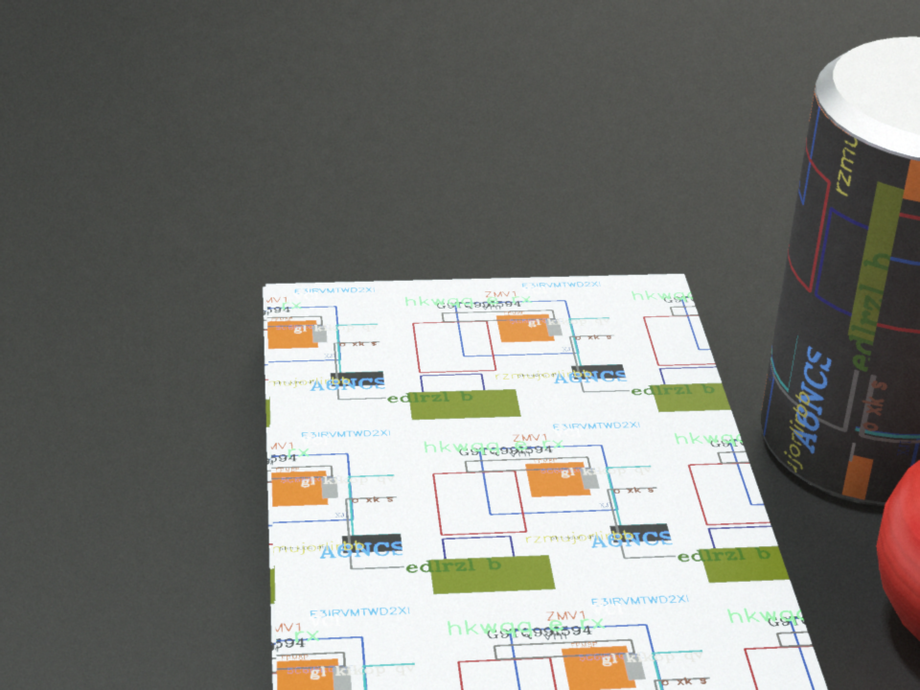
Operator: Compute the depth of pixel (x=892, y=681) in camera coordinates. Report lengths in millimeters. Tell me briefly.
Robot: Depth: 494 millimetres.
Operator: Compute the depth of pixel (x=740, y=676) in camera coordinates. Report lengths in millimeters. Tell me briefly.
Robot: Depth: 467 millimetres.
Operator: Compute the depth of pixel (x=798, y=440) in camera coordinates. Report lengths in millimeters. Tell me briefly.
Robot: Depth: 548 millimetres.
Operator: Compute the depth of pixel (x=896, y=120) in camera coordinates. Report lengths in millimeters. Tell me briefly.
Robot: Depth: 487 millimetres.
